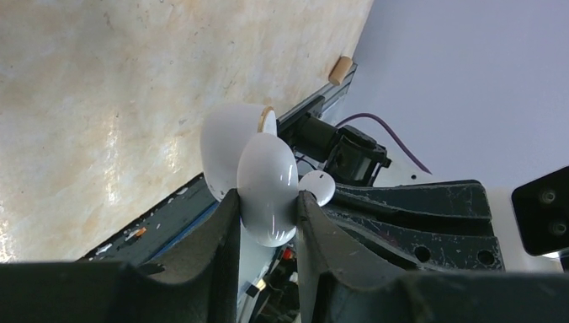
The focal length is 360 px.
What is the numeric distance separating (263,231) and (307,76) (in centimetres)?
43.8

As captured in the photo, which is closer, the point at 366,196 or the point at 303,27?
the point at 366,196

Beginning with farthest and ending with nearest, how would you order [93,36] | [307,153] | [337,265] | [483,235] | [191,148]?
1. [307,153]
2. [191,148]
3. [483,235]
4. [93,36]
5. [337,265]

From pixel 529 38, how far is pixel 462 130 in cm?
20.6

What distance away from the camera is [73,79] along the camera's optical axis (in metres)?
0.181

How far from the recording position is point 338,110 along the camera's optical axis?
872mm

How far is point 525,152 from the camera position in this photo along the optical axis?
29.04 inches

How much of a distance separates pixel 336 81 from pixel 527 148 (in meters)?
0.411

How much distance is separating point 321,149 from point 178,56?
34.1cm

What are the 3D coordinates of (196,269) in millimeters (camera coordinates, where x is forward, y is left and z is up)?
(73, 18, -22)

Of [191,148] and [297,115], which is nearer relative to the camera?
[191,148]

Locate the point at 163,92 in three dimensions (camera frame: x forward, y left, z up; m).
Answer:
(0.253, 0.086, 0.049)

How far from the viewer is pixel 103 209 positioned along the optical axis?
0.838 feet

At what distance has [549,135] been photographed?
70.6 cm

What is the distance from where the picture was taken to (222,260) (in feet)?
0.269

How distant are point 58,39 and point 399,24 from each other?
706mm

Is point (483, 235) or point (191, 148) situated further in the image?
point (191, 148)

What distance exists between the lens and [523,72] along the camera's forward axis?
0.681 m

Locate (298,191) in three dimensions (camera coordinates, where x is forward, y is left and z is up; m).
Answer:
(0.140, -0.005, -0.011)

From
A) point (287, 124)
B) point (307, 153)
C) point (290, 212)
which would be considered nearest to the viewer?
point (290, 212)

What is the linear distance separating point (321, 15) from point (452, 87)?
15.92 inches

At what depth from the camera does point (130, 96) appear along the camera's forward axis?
0.224 meters

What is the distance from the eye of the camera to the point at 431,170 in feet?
2.772
